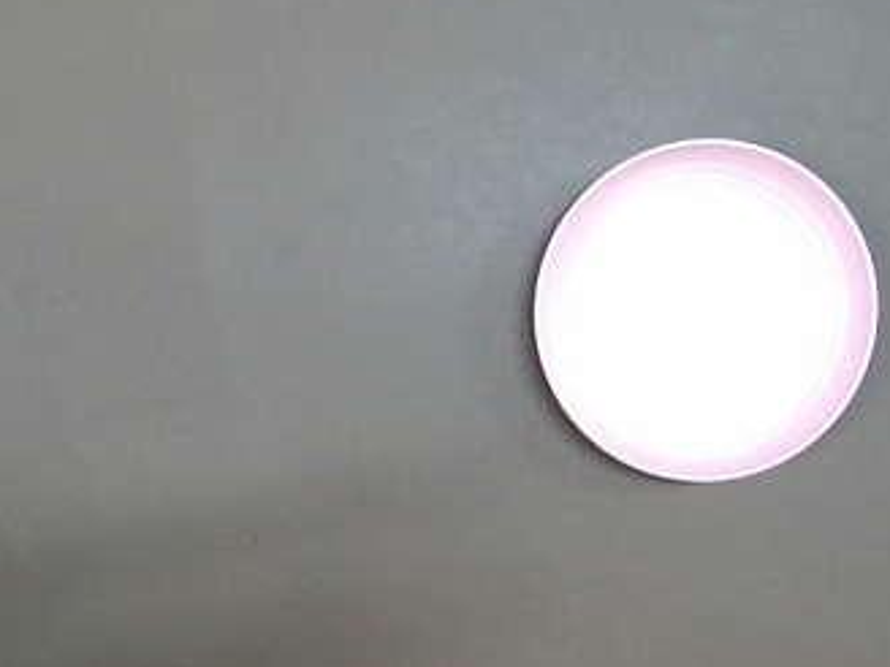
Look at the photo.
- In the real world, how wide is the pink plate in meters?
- 0.198 m.
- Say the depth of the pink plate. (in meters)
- 0.614 m.
